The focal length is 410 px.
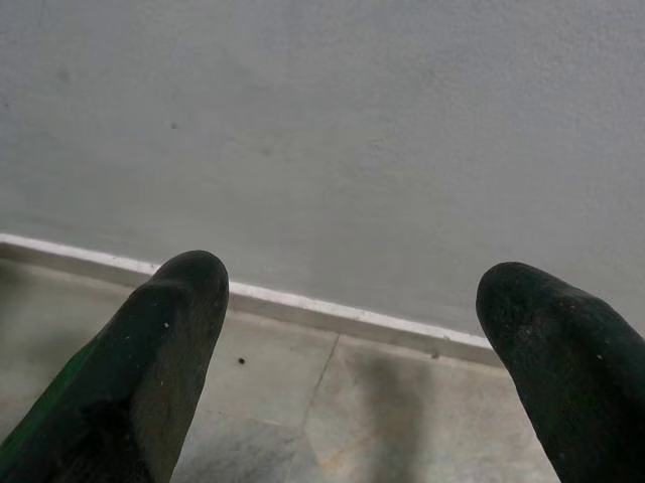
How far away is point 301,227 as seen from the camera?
1.637 feet

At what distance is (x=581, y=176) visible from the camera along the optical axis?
0.35 meters

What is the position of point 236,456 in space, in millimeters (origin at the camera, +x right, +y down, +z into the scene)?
(-144, 345, 653)

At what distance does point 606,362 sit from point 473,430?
0.75 m

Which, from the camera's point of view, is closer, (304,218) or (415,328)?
(304,218)

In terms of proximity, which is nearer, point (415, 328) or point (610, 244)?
point (610, 244)

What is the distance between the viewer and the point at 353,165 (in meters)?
0.39

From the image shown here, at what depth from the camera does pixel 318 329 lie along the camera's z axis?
75.8cm

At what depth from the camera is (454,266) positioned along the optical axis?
510 millimetres

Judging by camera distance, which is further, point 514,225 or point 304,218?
point 304,218

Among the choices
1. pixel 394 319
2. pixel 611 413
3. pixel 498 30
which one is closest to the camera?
pixel 611 413

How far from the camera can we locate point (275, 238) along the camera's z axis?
0.53m

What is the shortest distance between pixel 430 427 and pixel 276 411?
265 mm

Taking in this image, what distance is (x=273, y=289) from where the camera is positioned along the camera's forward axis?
2.248ft

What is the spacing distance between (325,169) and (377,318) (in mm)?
365

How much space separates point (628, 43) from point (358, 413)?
0.62 m

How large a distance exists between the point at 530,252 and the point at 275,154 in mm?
298

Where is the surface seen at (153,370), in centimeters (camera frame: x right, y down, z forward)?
(-2.6, 1.9, 6.1)

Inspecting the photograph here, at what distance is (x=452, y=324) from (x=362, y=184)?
14.43 inches

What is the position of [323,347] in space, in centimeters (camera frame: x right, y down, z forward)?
(-0.7, 19.5, 74.5)

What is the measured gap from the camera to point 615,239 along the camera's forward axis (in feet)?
1.36

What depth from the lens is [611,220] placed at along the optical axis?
392mm

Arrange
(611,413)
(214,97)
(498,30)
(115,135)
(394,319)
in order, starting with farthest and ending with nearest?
(394,319)
(115,135)
(214,97)
(498,30)
(611,413)
